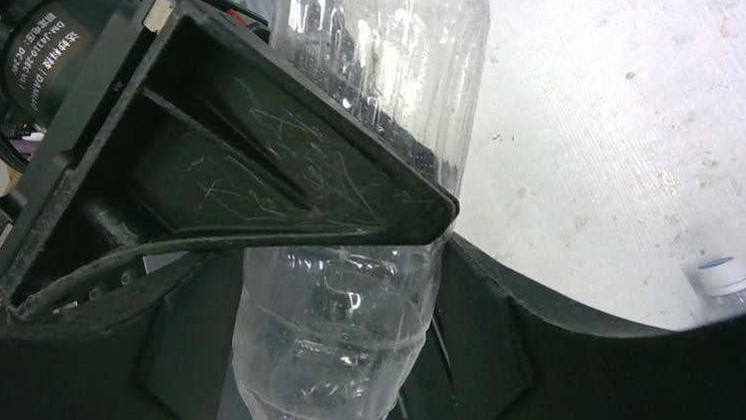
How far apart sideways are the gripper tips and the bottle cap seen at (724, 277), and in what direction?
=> Best guess: 28.8 centimeters right.
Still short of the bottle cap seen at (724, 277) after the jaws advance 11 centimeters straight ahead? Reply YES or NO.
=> NO
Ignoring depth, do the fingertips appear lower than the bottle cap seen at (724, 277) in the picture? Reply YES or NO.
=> NO.
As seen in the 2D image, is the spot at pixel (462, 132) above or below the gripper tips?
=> The spot at pixel (462, 132) appears above the gripper tips in the 2D image.
